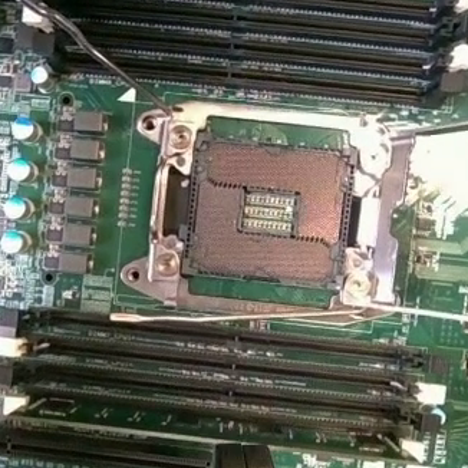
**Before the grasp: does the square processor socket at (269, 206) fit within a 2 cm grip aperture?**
no

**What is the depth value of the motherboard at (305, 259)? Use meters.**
roughly 0.208 m

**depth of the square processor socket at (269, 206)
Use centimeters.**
roughly 20.9 cm

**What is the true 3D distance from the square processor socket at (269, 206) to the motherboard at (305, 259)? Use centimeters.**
roughly 2.4 cm

